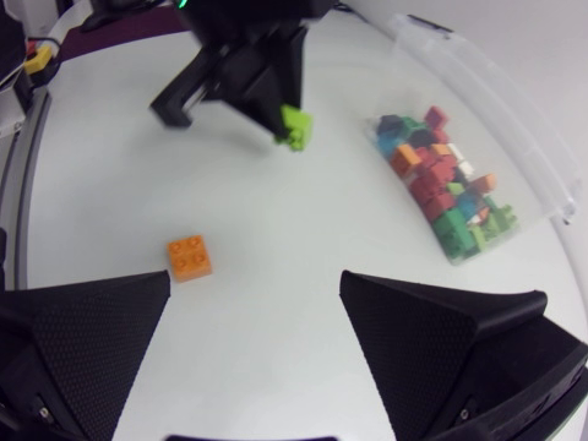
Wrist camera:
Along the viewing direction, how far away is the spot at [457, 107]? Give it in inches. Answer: 8.9
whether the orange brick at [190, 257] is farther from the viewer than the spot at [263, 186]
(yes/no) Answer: no
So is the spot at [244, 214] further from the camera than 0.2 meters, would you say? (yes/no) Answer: yes
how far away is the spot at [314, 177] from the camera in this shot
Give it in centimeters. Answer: 31.9
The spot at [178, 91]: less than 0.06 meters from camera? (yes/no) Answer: no
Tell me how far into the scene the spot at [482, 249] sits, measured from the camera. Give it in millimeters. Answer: 253
